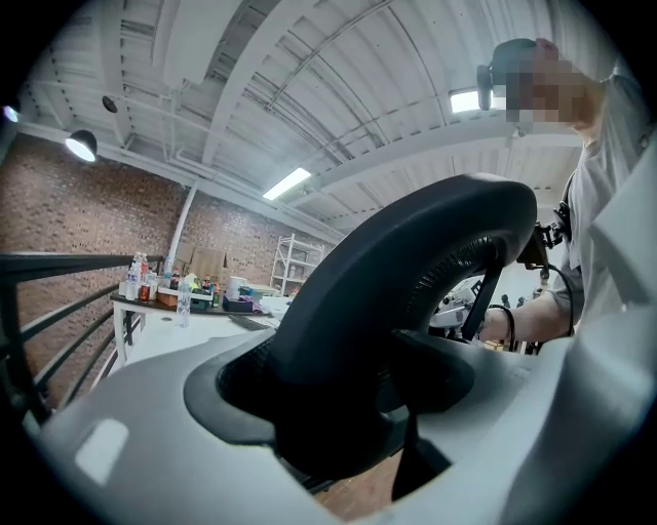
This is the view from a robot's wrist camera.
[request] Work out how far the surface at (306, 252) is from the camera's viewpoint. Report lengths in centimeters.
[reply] About 419.0 centimeters.
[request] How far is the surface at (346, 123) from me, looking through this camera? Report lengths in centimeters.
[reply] The surface at (346, 123) sits about 154.4 centimeters away.
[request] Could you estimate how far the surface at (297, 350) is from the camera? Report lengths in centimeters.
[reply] 6.8 centimeters.
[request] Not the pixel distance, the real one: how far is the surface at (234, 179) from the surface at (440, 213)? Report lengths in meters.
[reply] It's about 3.255 meters.
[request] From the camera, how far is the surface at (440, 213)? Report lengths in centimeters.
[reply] Looks like 6.8 centimeters.
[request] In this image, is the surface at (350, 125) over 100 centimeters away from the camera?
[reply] yep
